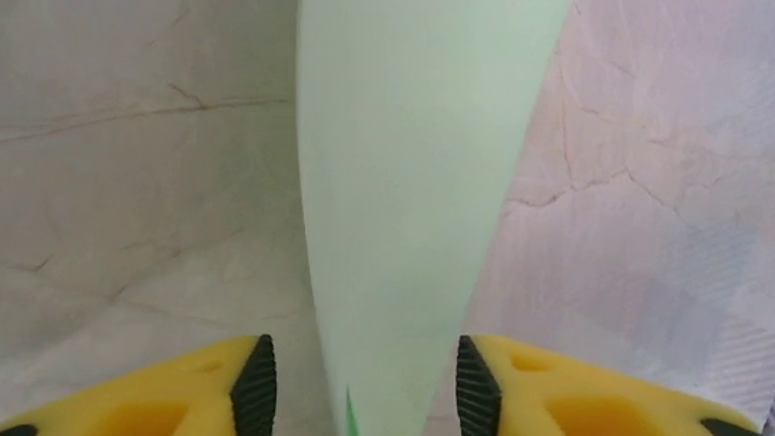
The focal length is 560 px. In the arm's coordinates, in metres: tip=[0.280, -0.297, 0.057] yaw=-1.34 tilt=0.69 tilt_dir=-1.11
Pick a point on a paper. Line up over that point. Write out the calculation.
Paper: at (411, 164)
Where the gripper would land: (249, 271)
Error right in the picture ~ 0.046 m
Error up in the picture ~ 0.015 m
Picture right, in the arm's axes = (cos(yaw), sin(yaw)) = (cos(-1.34), sin(-1.34)) = (0.229, -0.973)
Picture up, in the arm's axes = (-sin(yaw), cos(yaw)) = (0.973, 0.229)
Move = error right * picture right + error up * picture up = 0.046 * (0.229, -0.973) + 0.015 * (0.973, 0.229) = (0.025, -0.041) m
Target = tip + move = (0.280, -0.297) + (0.025, -0.041) = (0.305, -0.338) m
Distance to move = sqrt(0.025**2 + (-0.041)**2) = 0.048 m
Lined up before moving (within 0.02 m)? 0.048 >= 0.02, so no
